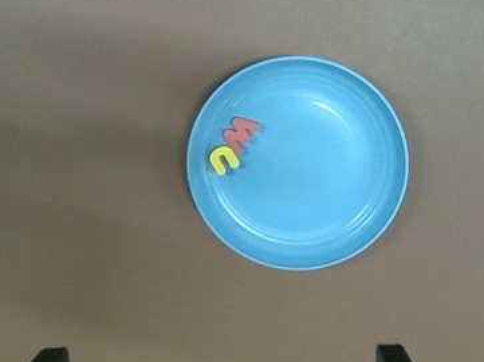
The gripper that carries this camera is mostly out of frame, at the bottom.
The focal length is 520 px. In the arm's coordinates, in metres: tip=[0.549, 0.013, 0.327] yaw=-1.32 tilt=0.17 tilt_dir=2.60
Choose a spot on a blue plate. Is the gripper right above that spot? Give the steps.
Blue plate: pixel (299, 148)
Where the gripper would land: (286, 147)
Offset right in the picture ~ 0.012 m
Offset up in the picture ~ -0.001 m
Picture right, in the arm's axes = (cos(yaw), sin(yaw)) = (cos(-1.32), sin(-1.32)) = (0.248, -0.969)
Picture up, in the arm's axes = (-sin(yaw), cos(yaw)) = (0.969, 0.248)
Move = offset right * picture right + offset up * picture up = 0.012 * (0.248, -0.969) + (-0.001) * (0.969, 0.248) = (0.002, -0.012) m
Target = tip + move = (0.549, 0.013) + (0.002, -0.012) = (0.551, 0.001) m
Distance to move = sqrt(0.002**2 + (-0.012)**2) = 0.012 m
Lined up (within 0.02 m)? 0.012 < 0.02, so yes
